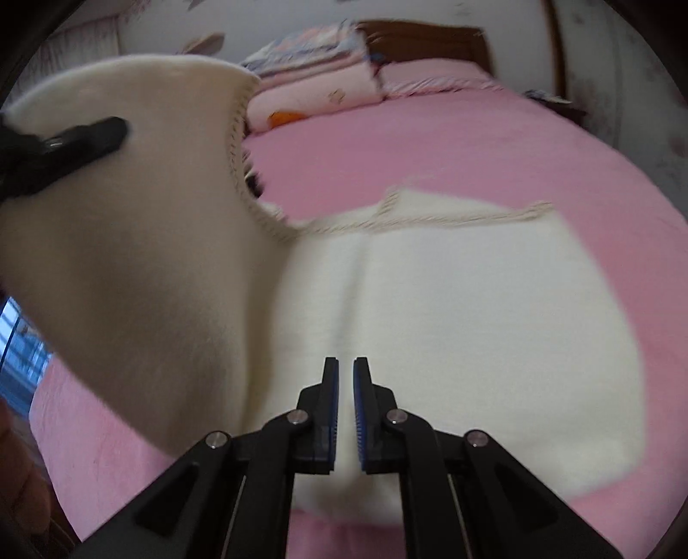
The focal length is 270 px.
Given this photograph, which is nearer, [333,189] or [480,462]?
[480,462]

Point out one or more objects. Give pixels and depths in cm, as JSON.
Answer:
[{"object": "white fleece garment", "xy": [473, 323], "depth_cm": 18.4}, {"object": "pink bed", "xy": [430, 142], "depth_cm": 49.4}]

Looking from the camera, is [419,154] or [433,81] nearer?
[419,154]

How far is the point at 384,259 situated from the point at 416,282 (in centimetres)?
4.5

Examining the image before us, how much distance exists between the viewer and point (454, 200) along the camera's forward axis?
11.59 inches

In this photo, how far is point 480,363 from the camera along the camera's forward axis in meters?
0.16

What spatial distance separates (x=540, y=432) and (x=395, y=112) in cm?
96.1

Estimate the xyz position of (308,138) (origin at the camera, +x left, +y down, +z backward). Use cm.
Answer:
(11.7, -49.9, -73.2)

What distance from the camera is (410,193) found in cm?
32.1

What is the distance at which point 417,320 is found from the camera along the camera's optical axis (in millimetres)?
199

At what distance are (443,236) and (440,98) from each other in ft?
3.29

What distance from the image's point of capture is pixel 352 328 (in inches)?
7.80

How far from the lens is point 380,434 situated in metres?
0.07

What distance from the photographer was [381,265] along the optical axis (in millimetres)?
249

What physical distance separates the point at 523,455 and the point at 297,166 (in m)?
0.65

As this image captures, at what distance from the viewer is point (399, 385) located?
0.541 ft

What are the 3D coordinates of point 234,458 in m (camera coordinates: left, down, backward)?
(0.031, 0.046, -0.058)
